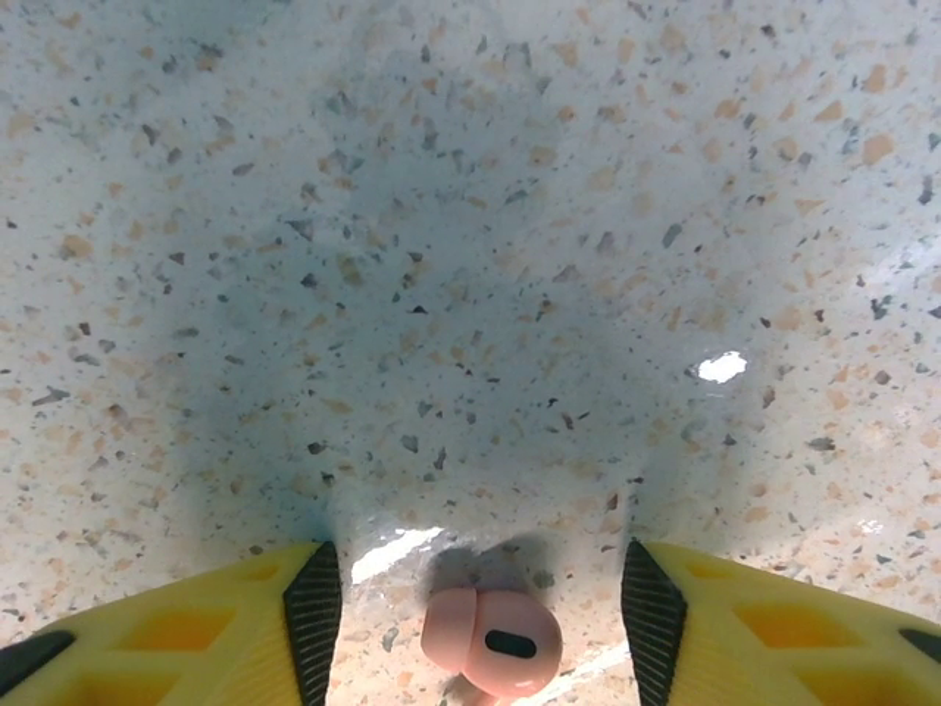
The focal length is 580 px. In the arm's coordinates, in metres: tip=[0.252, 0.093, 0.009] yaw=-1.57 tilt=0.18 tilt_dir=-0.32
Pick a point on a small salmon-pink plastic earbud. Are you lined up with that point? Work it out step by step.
Small salmon-pink plastic earbud: pixel (497, 639)
Where the gripper would land: (481, 572)
Gap right in the image ~ 0.002 m
Gap up in the image ~ -0.007 m
Image right, in the arm's axes = (cos(yaw), sin(yaw)) = (cos(-1.57), sin(-1.57)) = (0.001, -1.000)
Image up, in the arm's axes = (-sin(yaw), cos(yaw)) = (1.000, 0.001)
Move = gap right * image right + gap up * image up = 0.002 * (0.001, -1.000) + (-0.007) * (1.000, 0.001) = (-0.007, -0.002) m
New position = tip + move = (0.252, 0.093) + (-0.007, -0.002) = (0.245, 0.091) m
Length of the move = sqrt((-0.007)**2 + (-0.002)**2) = 0.007 m
Lined up (within 0.02 m)? 0.007 < 0.02, so yes
